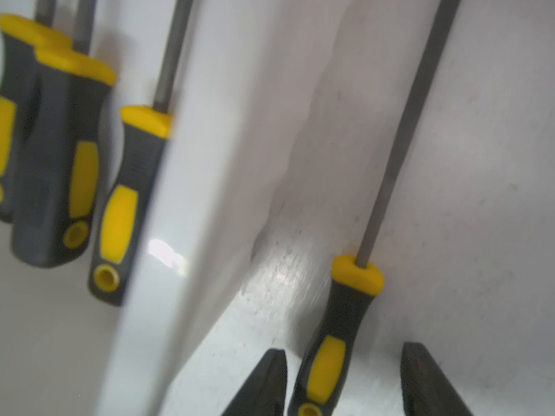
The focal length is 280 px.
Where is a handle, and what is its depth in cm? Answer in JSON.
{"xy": [147, 124], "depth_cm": 7.3}
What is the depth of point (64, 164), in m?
0.08
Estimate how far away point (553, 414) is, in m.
0.10
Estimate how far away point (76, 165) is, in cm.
8.4
